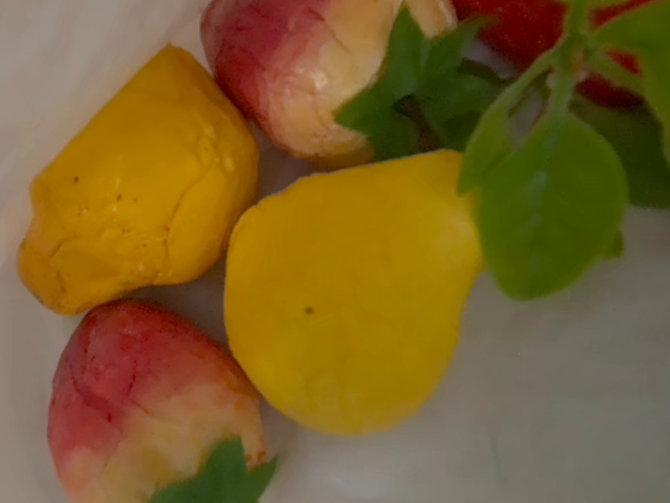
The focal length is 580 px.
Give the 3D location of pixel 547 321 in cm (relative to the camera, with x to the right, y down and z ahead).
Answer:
(4.8, 1.7, 16.3)

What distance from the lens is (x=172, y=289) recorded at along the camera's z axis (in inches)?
6.91

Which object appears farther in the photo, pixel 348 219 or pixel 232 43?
pixel 232 43

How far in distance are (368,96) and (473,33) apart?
31mm

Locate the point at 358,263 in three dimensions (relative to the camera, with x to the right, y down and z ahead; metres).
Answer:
(0.003, 0.003, 0.127)

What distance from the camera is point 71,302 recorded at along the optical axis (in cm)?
15.5

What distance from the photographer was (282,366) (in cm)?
13.0

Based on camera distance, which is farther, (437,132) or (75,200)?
(437,132)

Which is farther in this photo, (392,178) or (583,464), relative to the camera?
(583,464)

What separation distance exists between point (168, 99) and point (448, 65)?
0.221ft

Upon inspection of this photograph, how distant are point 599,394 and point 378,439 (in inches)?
1.96

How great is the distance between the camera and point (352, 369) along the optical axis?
129 millimetres

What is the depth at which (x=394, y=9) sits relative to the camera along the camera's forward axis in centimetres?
14.7

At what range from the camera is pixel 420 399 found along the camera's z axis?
0.447 ft

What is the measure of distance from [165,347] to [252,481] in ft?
0.122

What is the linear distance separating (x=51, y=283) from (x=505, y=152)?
0.116m

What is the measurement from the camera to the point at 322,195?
5.24 inches

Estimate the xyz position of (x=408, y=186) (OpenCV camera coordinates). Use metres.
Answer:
(0.013, -0.012, 0.130)

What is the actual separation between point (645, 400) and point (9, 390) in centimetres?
18.2

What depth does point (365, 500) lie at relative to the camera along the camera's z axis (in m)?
0.156

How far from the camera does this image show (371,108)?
150mm
